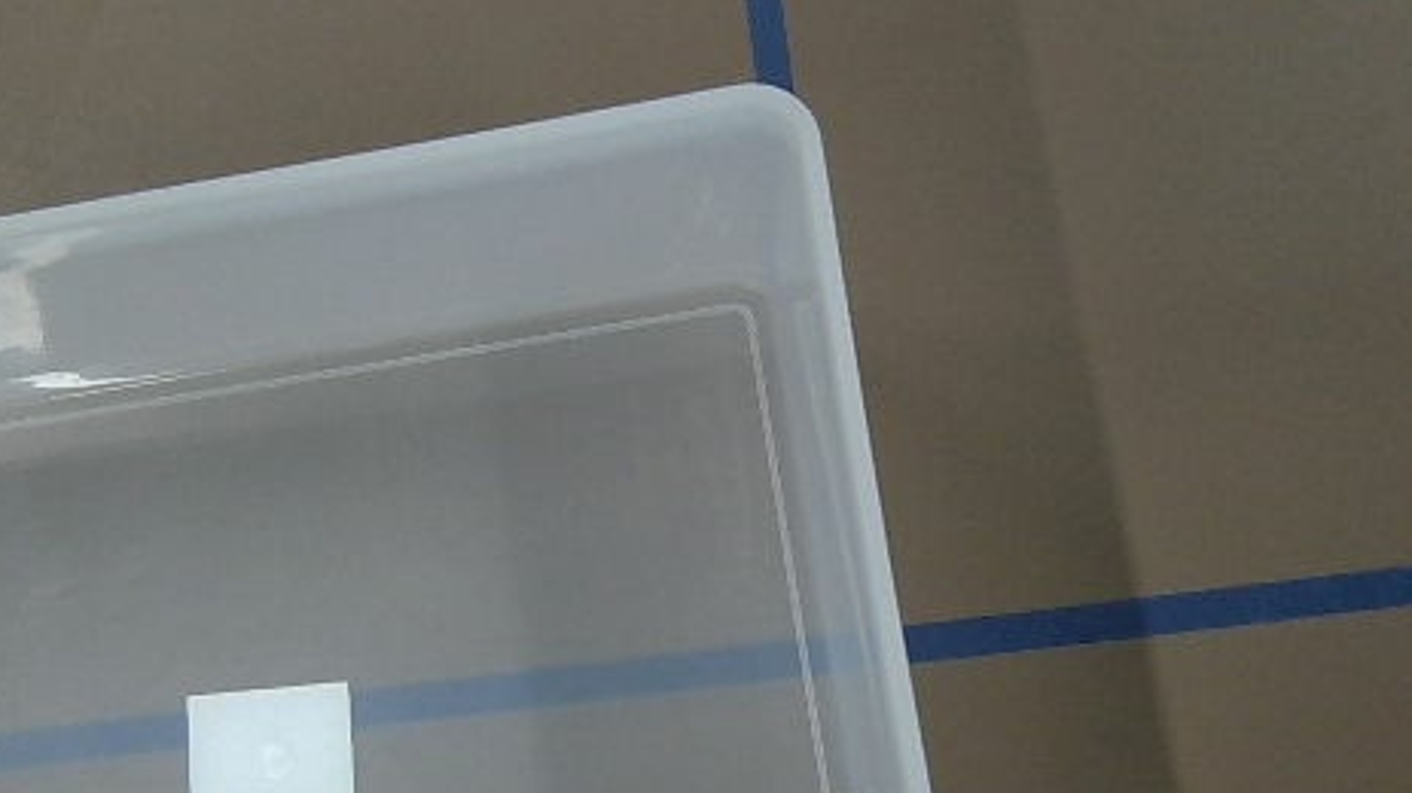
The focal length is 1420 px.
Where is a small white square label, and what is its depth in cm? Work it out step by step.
Position in the image: (266, 748)
Edges: (189, 761), (350, 747)
Size in the image = sqrt((350 - 189)^2 + (761 - 747)^2) = 162 px
Real size ≈ 4.5 cm
Distance = focal length * real size / size in the image = 1420 * 4.5 / 162 = 39.4 cm
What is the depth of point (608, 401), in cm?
38.8
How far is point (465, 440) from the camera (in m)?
0.391
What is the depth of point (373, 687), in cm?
38.2
